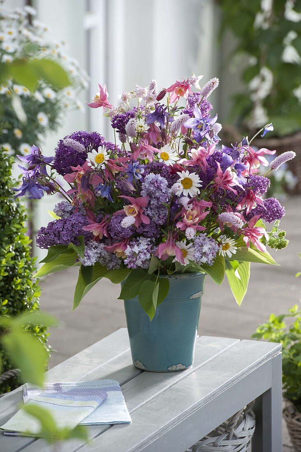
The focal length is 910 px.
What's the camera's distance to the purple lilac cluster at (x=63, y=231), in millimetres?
1691 mm

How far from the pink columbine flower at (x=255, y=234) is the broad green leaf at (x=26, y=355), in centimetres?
86.4 cm

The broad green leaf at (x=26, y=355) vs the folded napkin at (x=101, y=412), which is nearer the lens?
The broad green leaf

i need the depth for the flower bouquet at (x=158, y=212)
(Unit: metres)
1.666 m

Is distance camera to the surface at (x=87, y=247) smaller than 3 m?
Yep

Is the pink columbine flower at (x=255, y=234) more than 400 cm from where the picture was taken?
Nope

